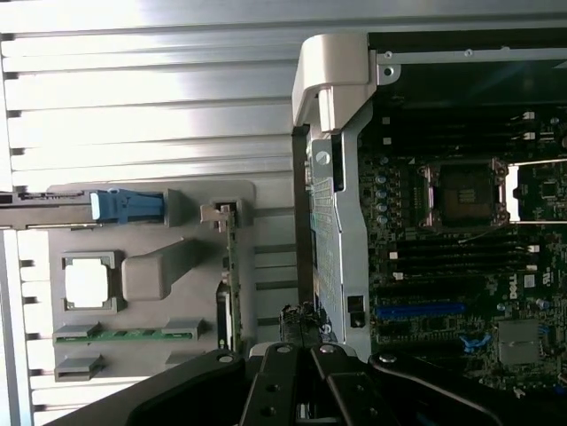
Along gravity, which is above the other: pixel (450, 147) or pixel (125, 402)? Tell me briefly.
The one that's higher is pixel (125, 402).
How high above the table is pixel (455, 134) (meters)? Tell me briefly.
Pixel (455, 134) is 0.016 meters above the table.
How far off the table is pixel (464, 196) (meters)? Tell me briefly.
Relative to the table, the height of pixel (464, 196) is 0.015 meters.
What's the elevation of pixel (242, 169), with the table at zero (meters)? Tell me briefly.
Pixel (242, 169) is 0.000 meters above the table.
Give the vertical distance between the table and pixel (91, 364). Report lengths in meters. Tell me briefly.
Measured up from the table, pixel (91, 364) is at 0.024 meters.
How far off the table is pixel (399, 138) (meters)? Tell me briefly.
Pixel (399, 138) is 0.018 meters above the table.
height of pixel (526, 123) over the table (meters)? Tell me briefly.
Pixel (526, 123) is 0.022 meters above the table.
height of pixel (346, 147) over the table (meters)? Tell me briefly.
Relative to the table, the height of pixel (346, 147) is 0.150 meters.
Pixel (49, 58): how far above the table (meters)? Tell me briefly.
Relative to the table, the height of pixel (49, 58) is 0.000 meters.
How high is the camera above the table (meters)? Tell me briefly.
The camera is 0.374 meters above the table.
